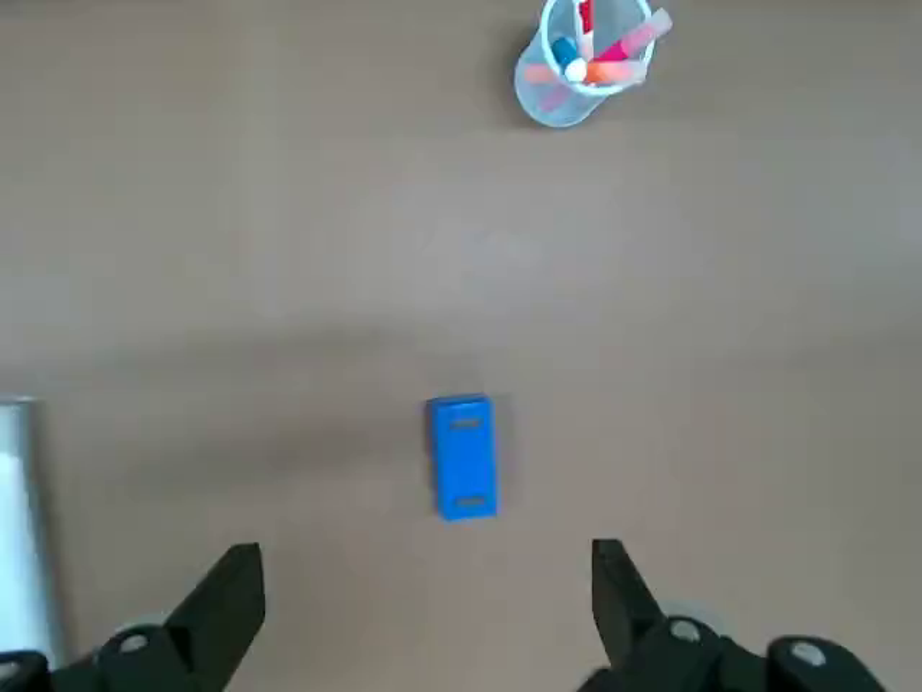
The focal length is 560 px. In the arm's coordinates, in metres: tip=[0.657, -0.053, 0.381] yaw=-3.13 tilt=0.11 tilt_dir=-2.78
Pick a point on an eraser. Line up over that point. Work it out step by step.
Eraser: pixel (467, 457)
Going straight down, the gripper lands at: (412, 376)
Error right in the image: about 0.047 m
Error up in the image: about -0.071 m
Image right, in the arm's axes = (cos(yaw), sin(yaw)) = (cos(-3.13), sin(-3.13)) = (-1.000, -0.012)
Image up, in the arm's axes = (-sin(yaw), cos(yaw)) = (0.012, -1.000)
Move = error right * image right + error up * image up = 0.047 * (-1.000, -0.012) + (-0.071) * (0.012, -1.000) = (-0.048, 0.070) m
Target = tip + move = (0.657, -0.053) + (-0.048, 0.070) = (0.609, 0.017) m
Distance to move = sqrt((-0.048)^2 + 0.070^2) = 0.085 m
Already lined up (within 0.02 m)? 0.085 >= 0.02, so no
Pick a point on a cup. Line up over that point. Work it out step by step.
Cup: pixel (574, 88)
Going straight down, the gripper lands at: (412, 376)
Error right in the image: about 0.126 m
Error up in the image: about 0.232 m
Image right, in the arm's axes = (cos(yaw), sin(yaw)) = (cos(-3.13), sin(-3.13)) = (-1.000, -0.012)
Image up, in the arm's axes = (-sin(yaw), cos(yaw)) = (0.012, -1.000)
Move = error right * image right + error up * image up = 0.126 * (-1.000, -0.012) + 0.232 * (0.012, -1.000) = (-0.123, -0.234) m
Target = tip + move = (0.657, -0.053) + (-0.123, -0.234) = (0.534, -0.287) m
Distance to move = sqrt((-0.123)^2 + (-0.234)^2) = 0.264 m
Already lined up (within 0.02 m)? 0.264 >= 0.02, so no
